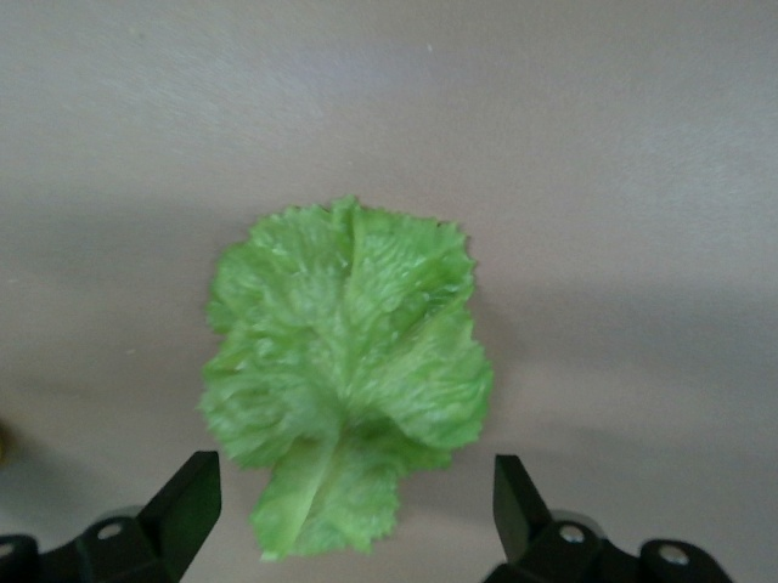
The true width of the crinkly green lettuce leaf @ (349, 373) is 4in.
